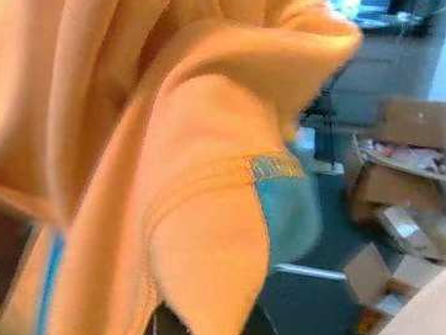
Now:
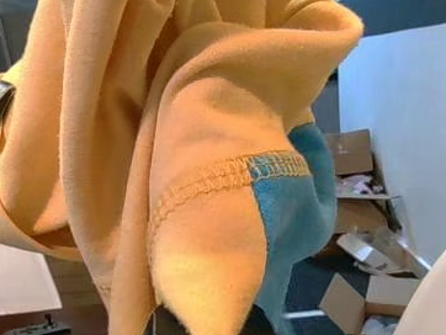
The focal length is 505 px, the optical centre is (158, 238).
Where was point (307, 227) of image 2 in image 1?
on the gripper
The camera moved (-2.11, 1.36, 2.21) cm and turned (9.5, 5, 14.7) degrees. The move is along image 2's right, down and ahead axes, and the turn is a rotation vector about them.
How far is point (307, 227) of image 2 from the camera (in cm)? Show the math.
Match in image 1: it moves with the camera, so can't triangulate
Estimated depth ~ 10.7 cm
